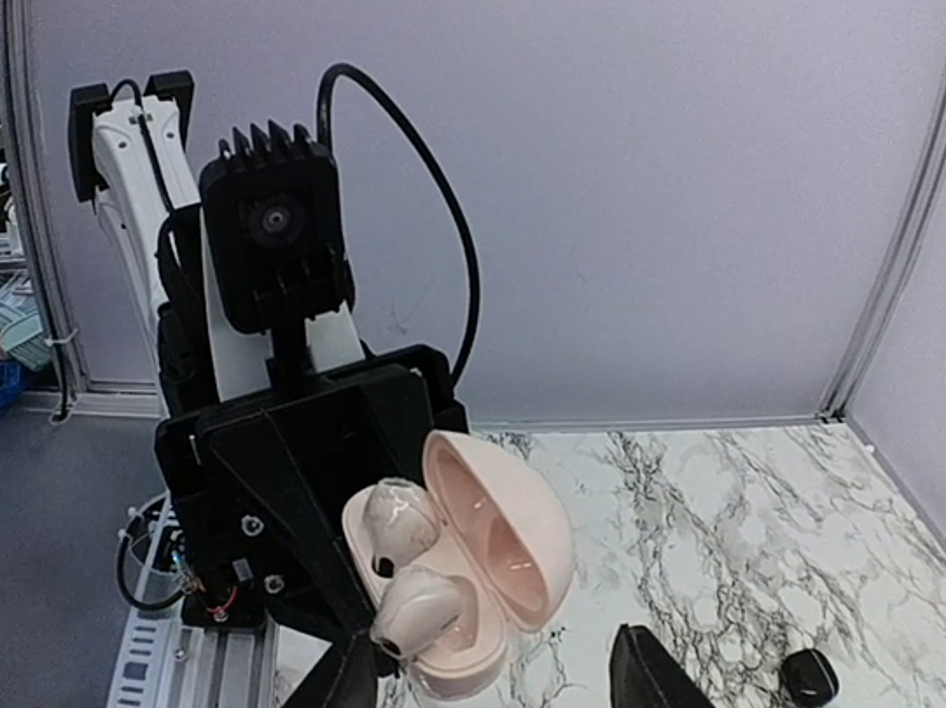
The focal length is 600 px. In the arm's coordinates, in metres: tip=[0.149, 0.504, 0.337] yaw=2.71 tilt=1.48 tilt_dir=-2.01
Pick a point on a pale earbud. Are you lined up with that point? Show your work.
Pale earbud: pixel (403, 523)
Where the gripper would land, going straight down: (491, 681)
Gap right in the picture ≈ -0.019 m
Gap up in the picture ≈ 0.027 m
Picture right, in the arm's axes = (cos(yaw), sin(yaw)) = (cos(2.71), sin(2.71)) = (-0.908, 0.418)
Picture up, in the arm's axes = (-sin(yaw), cos(yaw)) = (-0.418, -0.908)
Move = gap right · picture right + gap up · picture up = -0.019 · (-0.908, 0.418) + 0.027 · (-0.418, -0.908) = (0.006, -0.032) m
Target = tip + move = (0.149, 0.504) + (0.006, -0.032) = (0.155, 0.472) m
Length of the move = √(0.006² + (-0.032)²) = 0.033 m
Lined up (within 0.02 m)? 0.033 ≥ 0.02, so no
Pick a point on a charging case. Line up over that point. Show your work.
Charging case: pixel (502, 520)
Where the gripper would land, going straight down: (491, 681)
Gap right in the picture ≈ 0.000 m
Gap up in the picture ≈ 0.025 m
Picture right, in the arm's axes = (cos(yaw), sin(yaw)) = (cos(2.71), sin(2.71)) = (-0.908, 0.418)
Picture up, in the arm's axes = (-sin(yaw), cos(yaw)) = (-0.418, -0.908)
Move = gap right · picture right + gap up · picture up = 0.000 · (-0.908, 0.418) + 0.025 · (-0.418, -0.908) = (-0.010, -0.023) m
Target = tip + move = (0.149, 0.504) + (-0.010, -0.023) = (0.139, 0.481) m
Length of the move = √((-0.010)² + (-0.023)²) = 0.025 m
Lined up before the move (within 0.02 m)? 0.025 ≥ 0.02, so no
